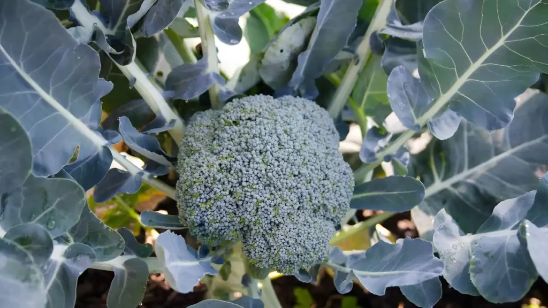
What's the as-the-crow-flies distance from the white midrib near column 466, row 75 to the thick green stem near column 359, row 227? A rough figure will do. Reply in plain English.
A string stretched from the white midrib near column 466, row 75 to the thick green stem near column 359, row 227 would measure 20 centimetres.
What's the camera's distance to the broad green leaf near column 389, row 266? A rough figure will do. Reply in plain English.
The broad green leaf near column 389, row 266 appears at a camera distance of 43 centimetres.
Of the leaf stem near column 122, row 259 and the surface at column 434, row 179, which is a longer way from the camera? Reply in plain English.
Measured from the camera, the farther of the leaf stem near column 122, row 259 and the surface at column 434, row 179 is the surface at column 434, row 179.
please estimate depth for the surface at column 62, row 110
A rough figure will do. Reply in plain English.
The camera is separated from the surface at column 62, row 110 by 43 centimetres.
Give me the depth of the white midrib near column 466, row 75. A rough figure will do. Reply in plain English.
The white midrib near column 466, row 75 sits 45 centimetres from the camera.
Need depth of the thick green stem near column 359, row 227 from the camera. A rough figure will do. Reply in plain English.
From where the picture was taken, the thick green stem near column 359, row 227 is about 58 centimetres away.
